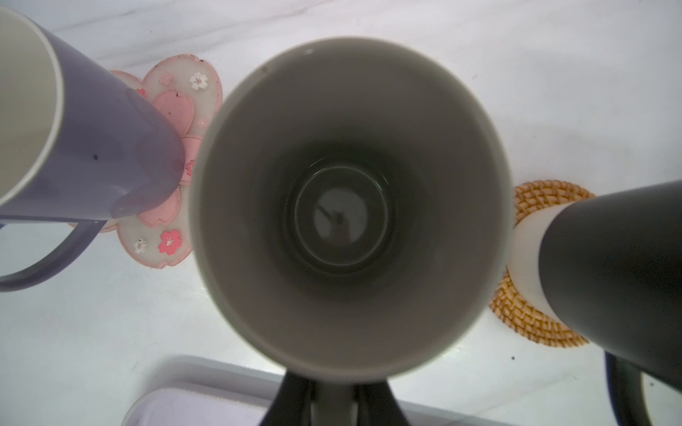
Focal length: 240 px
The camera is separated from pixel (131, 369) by 17.2 centimetres.
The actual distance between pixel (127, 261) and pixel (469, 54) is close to 30.0 centimetres.
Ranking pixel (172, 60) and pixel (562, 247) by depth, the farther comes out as pixel (172, 60).
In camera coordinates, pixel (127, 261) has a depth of 17.9 centimetres.
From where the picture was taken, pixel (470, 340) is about 16.8 centimetres away.
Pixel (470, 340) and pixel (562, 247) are 8.3 centimetres apart.
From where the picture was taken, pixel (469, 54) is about 18.4 centimetres away.
